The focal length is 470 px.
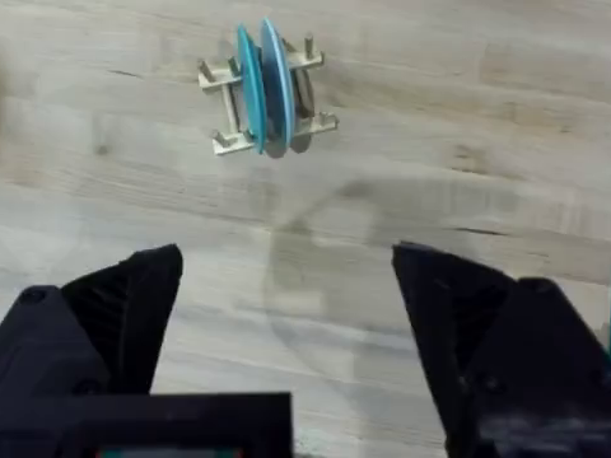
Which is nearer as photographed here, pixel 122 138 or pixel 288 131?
pixel 288 131

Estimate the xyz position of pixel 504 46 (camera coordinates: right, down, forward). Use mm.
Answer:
(202, -186, 479)

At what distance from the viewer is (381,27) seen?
47.9 cm

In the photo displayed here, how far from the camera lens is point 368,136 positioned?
483 mm

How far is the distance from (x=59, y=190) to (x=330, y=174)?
0.949ft

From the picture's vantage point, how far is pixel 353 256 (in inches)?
19.23

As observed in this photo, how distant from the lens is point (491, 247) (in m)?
0.487

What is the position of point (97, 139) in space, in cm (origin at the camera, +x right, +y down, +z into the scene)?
(-22.1, -9.5, 48.4)

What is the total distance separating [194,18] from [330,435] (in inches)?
18.17

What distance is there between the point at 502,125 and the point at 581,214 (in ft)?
0.397

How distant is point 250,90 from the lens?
1.249 feet

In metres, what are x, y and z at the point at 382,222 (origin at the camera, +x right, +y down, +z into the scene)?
(0.079, -0.007, 0.487)

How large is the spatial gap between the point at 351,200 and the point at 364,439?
25.2 cm

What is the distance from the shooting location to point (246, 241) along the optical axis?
488mm

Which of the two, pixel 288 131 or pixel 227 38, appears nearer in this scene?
pixel 288 131

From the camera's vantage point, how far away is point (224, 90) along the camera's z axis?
1.543 ft

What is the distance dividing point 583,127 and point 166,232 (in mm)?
441

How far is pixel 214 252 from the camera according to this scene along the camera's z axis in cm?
48.8

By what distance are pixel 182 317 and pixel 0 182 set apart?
0.244m

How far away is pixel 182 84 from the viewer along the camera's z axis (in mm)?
481
